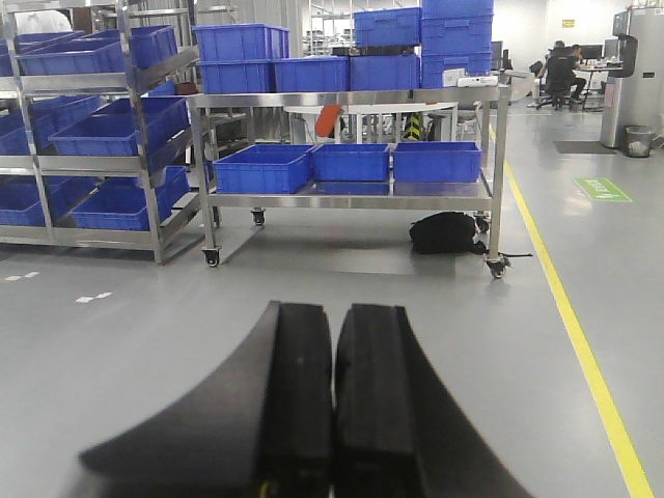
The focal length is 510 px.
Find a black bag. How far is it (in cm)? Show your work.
Pixel: (447, 233)
Opposite edges: (409, 233), (478, 232)
Apparent span = √((478 - 409)² + (233 - 232)²) = 69 px
Actual span ≈ 35.3 cm
Depth = focal length × actual span / apparent span = 510 × 35.3 / 69 = 260.9 cm
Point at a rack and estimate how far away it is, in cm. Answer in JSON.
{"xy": [133, 81], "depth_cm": 233.1}
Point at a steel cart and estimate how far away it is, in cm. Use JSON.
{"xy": [353, 101], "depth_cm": 223.5}
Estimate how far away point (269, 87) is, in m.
2.322
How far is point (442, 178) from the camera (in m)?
2.555
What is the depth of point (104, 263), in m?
2.617
